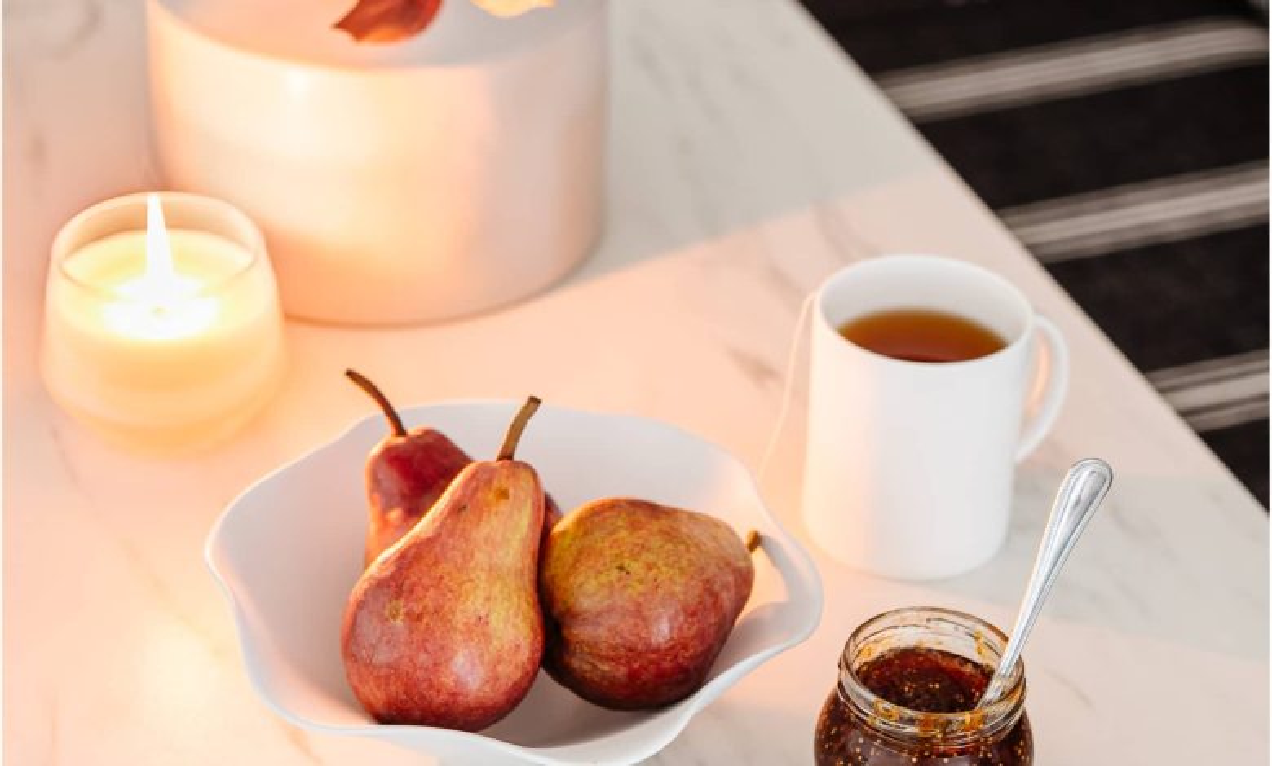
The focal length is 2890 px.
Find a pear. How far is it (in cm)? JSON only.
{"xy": [455, 603], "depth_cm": 88.4}
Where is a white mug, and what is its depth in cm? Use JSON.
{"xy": [922, 419], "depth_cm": 97.3}
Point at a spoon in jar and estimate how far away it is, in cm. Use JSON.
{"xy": [1052, 556], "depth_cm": 89.6}
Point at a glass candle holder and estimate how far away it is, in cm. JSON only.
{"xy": [162, 320], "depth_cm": 103.6}
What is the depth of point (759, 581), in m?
0.947
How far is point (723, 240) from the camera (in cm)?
118.4
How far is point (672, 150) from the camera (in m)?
1.244
